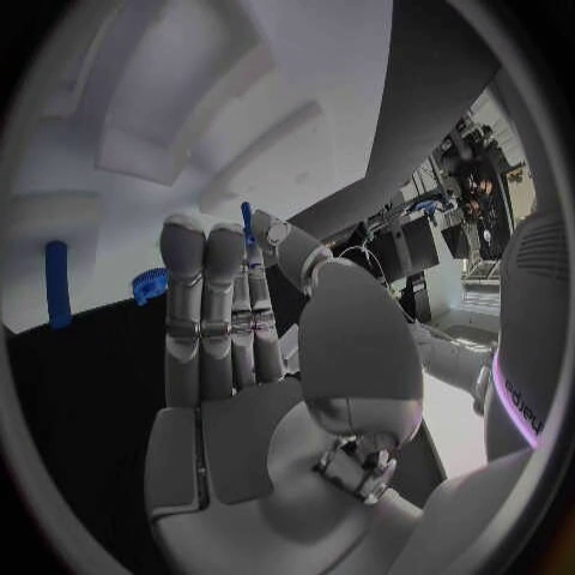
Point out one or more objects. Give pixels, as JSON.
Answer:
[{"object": "thin blue pin", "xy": [248, 223]}]

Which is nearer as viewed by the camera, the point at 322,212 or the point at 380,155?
the point at 380,155

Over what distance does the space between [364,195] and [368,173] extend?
10.8cm

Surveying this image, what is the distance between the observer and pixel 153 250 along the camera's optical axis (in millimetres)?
141

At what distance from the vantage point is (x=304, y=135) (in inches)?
3.79

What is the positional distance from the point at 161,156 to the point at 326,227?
1.458ft

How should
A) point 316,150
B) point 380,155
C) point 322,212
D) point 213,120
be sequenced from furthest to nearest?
point 322,212 → point 380,155 → point 316,150 → point 213,120

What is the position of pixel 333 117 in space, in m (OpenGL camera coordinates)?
(0.035, 0.095, -0.087)

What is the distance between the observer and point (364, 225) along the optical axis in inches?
40.09

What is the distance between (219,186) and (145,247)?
0.316ft

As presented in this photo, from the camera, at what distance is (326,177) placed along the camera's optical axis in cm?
16.7

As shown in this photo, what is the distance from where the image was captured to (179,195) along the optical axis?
3.82 inches

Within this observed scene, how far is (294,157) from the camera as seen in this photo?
0.115m

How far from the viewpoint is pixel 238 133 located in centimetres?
7.6

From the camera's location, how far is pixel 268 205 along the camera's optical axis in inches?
6.97

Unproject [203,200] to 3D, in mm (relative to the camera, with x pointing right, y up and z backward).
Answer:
(-66, 57, -116)

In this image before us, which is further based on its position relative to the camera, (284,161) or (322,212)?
(322,212)

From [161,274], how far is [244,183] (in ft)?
0.525
